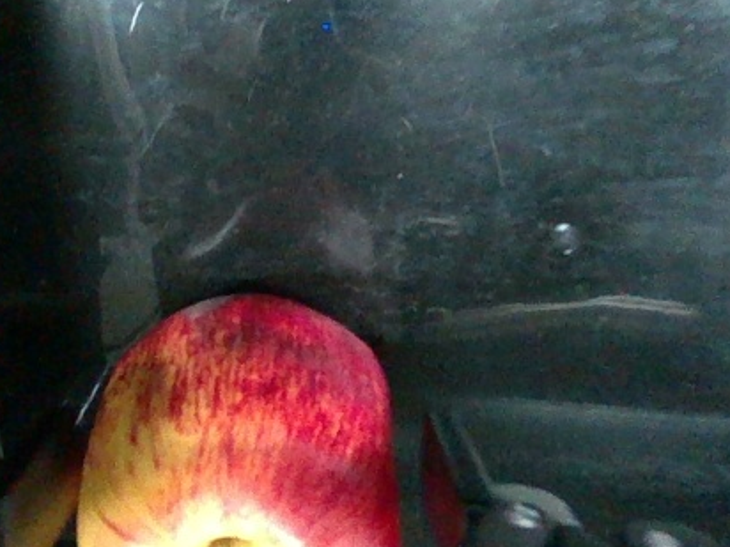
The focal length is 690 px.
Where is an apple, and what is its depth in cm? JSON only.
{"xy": [241, 475], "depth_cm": 11.3}
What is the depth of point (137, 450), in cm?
12.0
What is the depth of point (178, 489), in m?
0.11
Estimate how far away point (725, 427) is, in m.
0.17
